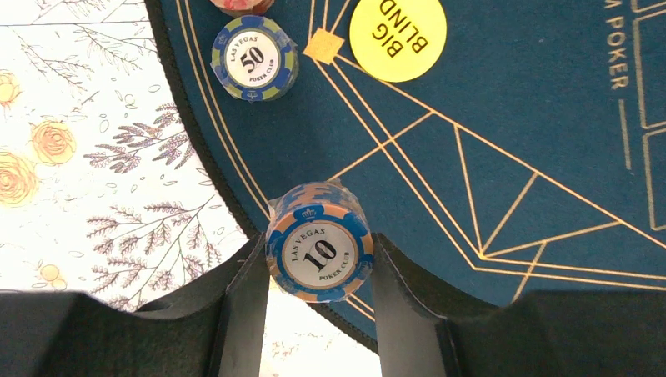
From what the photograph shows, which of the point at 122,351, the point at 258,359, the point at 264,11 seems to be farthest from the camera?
the point at 264,11

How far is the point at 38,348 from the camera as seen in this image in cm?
3.2

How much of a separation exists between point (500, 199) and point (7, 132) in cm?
30.0

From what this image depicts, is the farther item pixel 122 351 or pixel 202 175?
pixel 202 175

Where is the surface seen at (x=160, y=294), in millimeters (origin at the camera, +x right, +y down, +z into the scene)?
(-115, 71, 236)

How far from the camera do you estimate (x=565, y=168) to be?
0.687ft

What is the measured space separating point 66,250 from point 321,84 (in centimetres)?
19.7

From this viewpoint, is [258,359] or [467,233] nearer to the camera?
[258,359]

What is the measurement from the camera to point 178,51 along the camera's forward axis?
0.197 meters

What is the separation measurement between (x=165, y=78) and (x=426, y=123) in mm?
152

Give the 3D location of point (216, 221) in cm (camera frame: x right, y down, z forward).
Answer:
(-7.3, 2.1, 22.4)

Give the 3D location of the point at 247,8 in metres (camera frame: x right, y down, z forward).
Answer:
(-0.043, -0.089, 0.176)

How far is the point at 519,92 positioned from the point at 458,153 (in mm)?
47

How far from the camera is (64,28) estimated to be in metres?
0.199

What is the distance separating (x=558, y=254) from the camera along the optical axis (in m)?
0.222

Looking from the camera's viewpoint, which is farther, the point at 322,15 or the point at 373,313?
the point at 373,313

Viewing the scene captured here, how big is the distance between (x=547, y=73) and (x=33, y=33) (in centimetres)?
28.9

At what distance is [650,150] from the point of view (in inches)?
8.13

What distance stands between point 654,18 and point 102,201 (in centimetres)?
33.1

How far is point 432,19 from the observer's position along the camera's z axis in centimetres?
18.7

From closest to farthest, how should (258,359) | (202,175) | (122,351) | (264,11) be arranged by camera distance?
(122,351), (258,359), (264,11), (202,175)

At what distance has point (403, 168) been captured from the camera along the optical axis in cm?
21.1

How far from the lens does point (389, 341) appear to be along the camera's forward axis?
10.6cm
